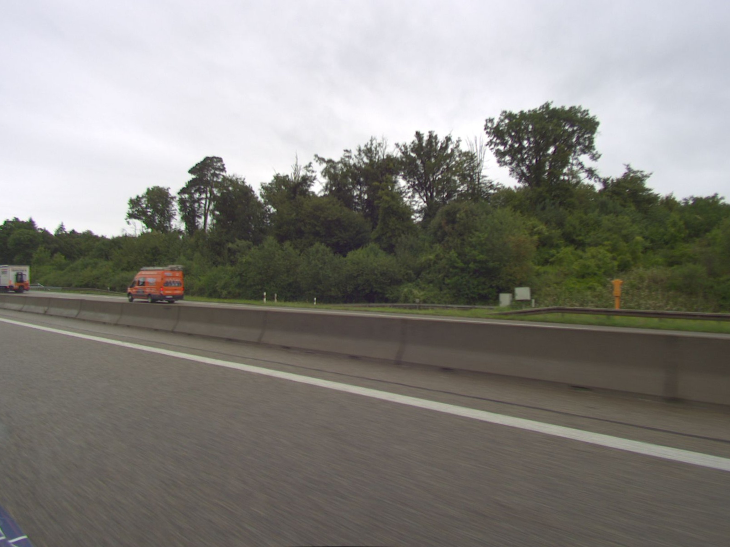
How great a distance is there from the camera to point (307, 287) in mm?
54287

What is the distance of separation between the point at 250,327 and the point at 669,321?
18.4 meters

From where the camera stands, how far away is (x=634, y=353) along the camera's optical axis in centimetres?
611

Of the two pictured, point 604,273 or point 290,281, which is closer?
point 604,273

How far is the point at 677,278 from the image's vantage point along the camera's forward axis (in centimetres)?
4364

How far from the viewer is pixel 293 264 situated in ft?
179

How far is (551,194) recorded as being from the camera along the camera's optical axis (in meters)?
67.2

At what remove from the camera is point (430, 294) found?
1786 inches

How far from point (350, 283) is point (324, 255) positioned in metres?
5.25

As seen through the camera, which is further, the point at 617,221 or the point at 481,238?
the point at 617,221

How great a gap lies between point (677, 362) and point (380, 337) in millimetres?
4508

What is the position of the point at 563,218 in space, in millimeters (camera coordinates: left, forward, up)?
(-26301, 61999, 7086)

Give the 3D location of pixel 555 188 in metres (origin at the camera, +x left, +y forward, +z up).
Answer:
(-27.54, 67.69, 12.08)

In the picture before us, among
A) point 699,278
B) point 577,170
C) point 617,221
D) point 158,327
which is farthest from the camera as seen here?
point 577,170

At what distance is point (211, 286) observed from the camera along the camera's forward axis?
5658cm

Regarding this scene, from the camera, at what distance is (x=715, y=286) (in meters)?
42.9

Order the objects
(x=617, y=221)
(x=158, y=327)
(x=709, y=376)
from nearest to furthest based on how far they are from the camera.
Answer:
(x=709, y=376)
(x=158, y=327)
(x=617, y=221)

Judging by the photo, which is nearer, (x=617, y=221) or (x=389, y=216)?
(x=617, y=221)

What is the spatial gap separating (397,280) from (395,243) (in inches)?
639

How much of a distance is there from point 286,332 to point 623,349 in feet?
21.8

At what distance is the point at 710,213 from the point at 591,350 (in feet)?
238

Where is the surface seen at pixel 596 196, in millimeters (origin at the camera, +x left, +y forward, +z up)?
(-36964, 74778, 12039)

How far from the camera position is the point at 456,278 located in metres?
44.1
